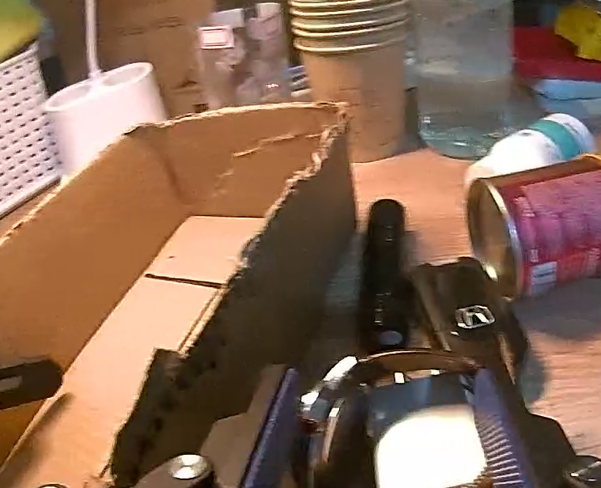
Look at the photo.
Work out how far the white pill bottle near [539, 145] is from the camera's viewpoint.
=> Estimated at 22.5 cm.
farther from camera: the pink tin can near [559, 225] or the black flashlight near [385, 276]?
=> It's the black flashlight.
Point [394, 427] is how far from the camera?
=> Maybe 14.1 cm.
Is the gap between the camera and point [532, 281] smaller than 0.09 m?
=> No.
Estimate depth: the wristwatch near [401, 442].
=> 13.7 cm.
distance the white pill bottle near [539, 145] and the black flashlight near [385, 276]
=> Best guess: 10.9 cm.
